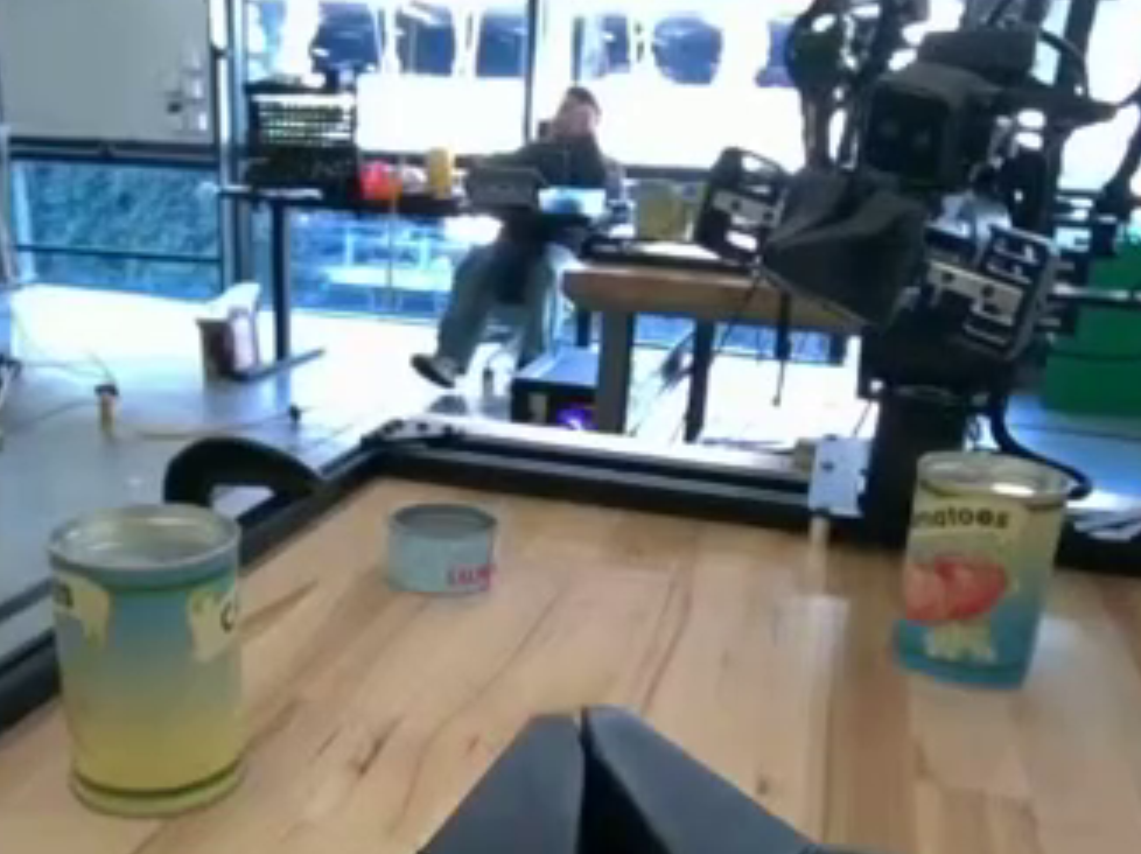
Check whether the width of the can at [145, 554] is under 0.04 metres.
nope
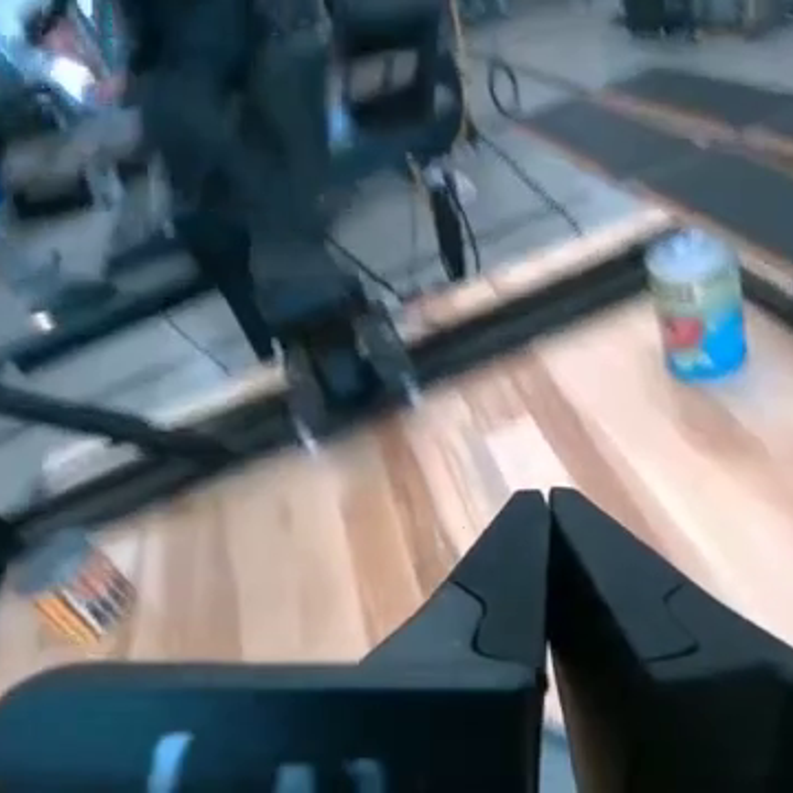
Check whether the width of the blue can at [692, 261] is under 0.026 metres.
nope
